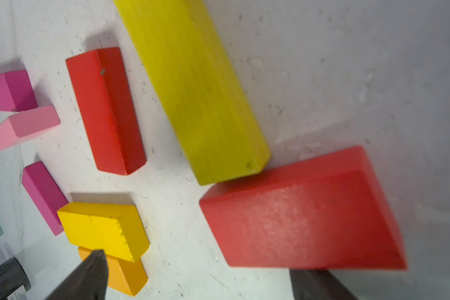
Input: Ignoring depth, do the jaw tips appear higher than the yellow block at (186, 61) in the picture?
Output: No
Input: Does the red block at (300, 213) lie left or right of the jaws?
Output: Right
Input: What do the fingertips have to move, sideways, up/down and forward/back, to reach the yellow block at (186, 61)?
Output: Left 5 millimetres; up 71 millimetres; forward 19 millimetres
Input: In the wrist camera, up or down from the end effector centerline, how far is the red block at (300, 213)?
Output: Up 33 millimetres
